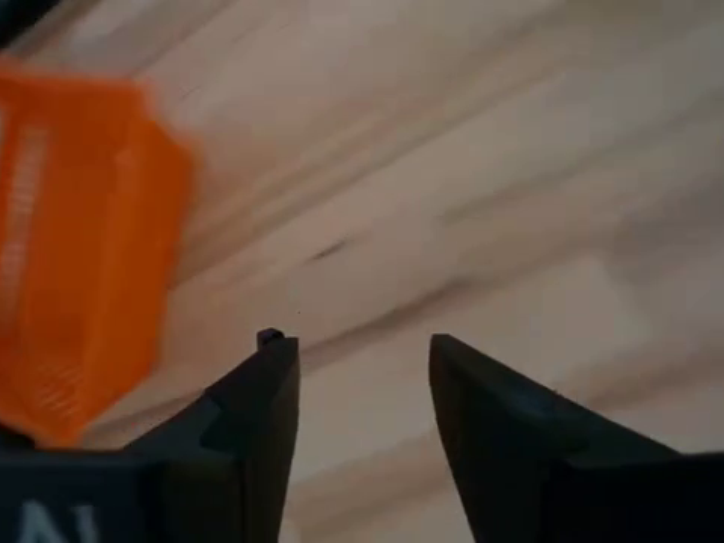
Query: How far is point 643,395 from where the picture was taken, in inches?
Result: 8 inches
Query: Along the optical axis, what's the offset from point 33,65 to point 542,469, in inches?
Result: -8 inches
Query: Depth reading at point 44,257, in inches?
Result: 10 inches
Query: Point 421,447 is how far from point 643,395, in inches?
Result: 4 inches
